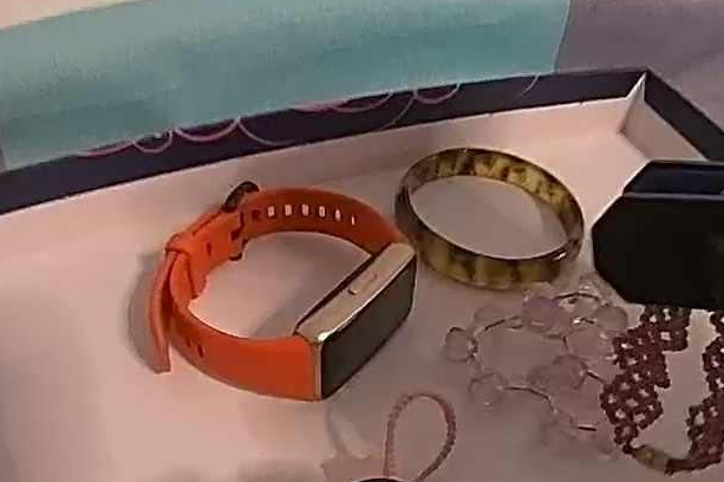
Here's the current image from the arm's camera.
- the orange watch width estimate: 7 centimeters
